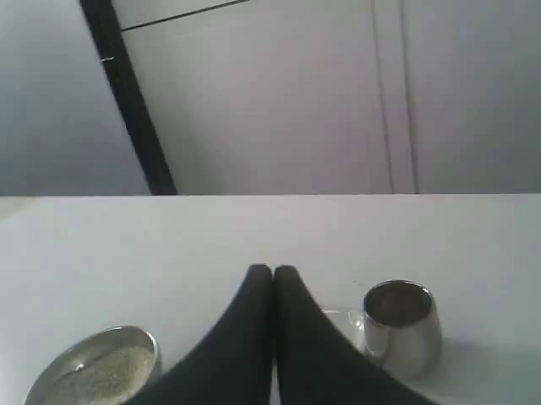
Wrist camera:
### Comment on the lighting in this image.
The lighting is soft and fairly even, with only faint shadows on the tabletop.

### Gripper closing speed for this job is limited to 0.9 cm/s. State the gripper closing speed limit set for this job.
The gripper closing speed is limited to 0.9 cm/s.

### depth from camera for the surface at <115, 169>
Round it.
About 56 in

### Estimate the camera's range to the surface at <130, 262>. Round it.
About 30 in

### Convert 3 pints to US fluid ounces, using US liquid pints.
48 US fluid ounces

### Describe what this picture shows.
A dark gripper reaches over a white tabletop holding a shallow metal bowl on the left, an upright metal cup on the right and a partly hidden clear object, with pale grey panels behind.

### What depth does the camera see the cup @ <401, 327> at? Round it.
About 16 in

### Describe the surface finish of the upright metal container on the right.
Smooth and shiny

